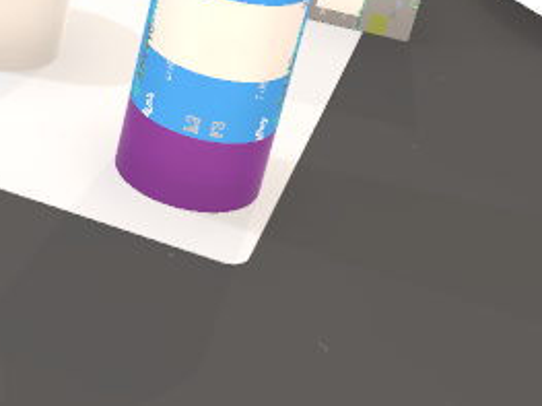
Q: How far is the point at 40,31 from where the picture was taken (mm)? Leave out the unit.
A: 1018
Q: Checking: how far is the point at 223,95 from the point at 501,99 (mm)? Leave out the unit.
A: 286
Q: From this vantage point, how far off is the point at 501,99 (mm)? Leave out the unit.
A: 1142
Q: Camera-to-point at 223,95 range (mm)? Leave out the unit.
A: 906
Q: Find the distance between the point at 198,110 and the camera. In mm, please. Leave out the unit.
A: 909
